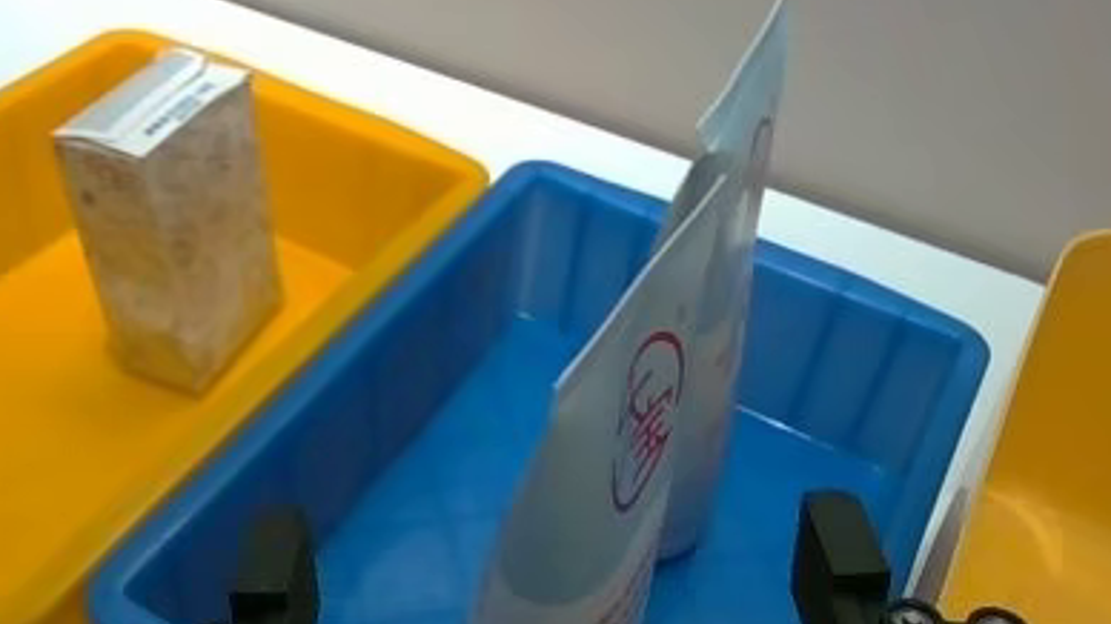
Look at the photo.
**At what distance from the camera does the tan box appear?**
Approximately 35.1 centimeters.

**Planning a pinch grasp on the tan box: how wide is it?**
It measures about 6.6 centimeters.

**Compute the real length of the tan box.**
About 10.9 centimeters, I think.

